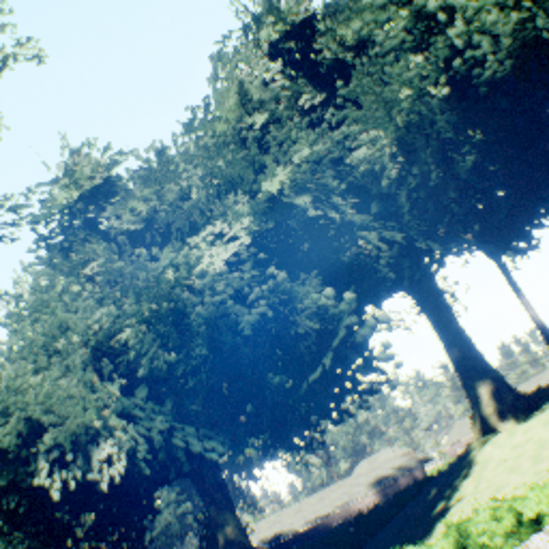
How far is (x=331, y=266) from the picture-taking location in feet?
119

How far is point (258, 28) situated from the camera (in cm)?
4305

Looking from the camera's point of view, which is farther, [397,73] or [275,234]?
[275,234]

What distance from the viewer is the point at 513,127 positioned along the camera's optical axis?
3138 centimetres

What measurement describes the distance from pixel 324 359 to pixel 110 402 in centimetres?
936

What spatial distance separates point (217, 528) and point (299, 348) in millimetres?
11265

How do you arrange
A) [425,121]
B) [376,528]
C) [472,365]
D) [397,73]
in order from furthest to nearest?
[376,528] → [472,365] → [425,121] → [397,73]

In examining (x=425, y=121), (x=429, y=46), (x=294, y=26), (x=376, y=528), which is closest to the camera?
(x=429, y=46)

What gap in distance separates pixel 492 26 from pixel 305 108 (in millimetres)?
22405

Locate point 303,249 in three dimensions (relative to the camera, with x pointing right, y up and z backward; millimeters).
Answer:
(1294, 1286, -33173)

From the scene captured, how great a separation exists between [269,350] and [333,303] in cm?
359

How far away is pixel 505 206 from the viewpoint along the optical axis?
37.8 meters

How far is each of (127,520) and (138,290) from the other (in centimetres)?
1586

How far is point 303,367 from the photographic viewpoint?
3094 cm

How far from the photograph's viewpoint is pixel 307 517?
64901 millimetres

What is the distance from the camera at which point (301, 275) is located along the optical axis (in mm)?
29661

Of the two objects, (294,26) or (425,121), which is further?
(294,26)

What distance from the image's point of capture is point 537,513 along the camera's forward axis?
21.1 meters

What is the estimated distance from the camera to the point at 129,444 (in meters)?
28.9

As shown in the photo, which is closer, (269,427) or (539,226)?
(269,427)

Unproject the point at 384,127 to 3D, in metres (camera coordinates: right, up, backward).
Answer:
(4.93, 6.77, -31.22)

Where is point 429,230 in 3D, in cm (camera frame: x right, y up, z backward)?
(836, 252, -3801)

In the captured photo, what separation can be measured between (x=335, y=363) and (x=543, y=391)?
56.7ft
